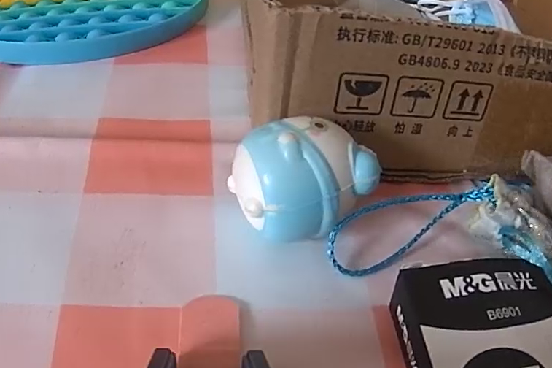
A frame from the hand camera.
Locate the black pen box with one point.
(502, 365)
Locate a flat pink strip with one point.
(210, 365)
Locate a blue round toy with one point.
(294, 190)
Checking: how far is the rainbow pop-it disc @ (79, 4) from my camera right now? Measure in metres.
0.334 m.
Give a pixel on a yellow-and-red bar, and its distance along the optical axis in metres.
I can't find the yellow-and-red bar in this picture.
